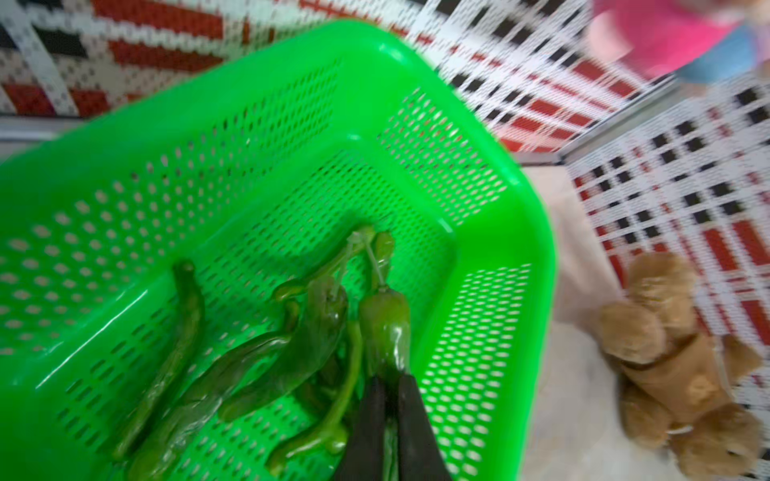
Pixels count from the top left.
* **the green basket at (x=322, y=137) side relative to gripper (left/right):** Left
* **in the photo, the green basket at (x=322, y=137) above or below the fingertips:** Above
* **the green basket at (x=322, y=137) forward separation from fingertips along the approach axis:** 21.3 cm
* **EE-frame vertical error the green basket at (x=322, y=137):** Up by 5.1 cm
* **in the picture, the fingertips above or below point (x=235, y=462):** Above
